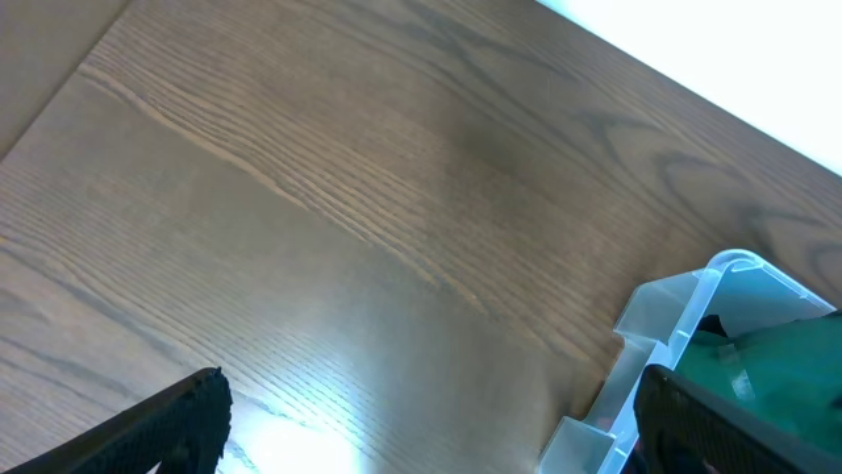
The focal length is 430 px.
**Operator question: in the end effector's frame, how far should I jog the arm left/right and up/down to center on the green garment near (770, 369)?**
0.274m right / 0.167m down

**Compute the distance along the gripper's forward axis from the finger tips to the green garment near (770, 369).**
0.183m

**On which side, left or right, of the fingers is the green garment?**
Right

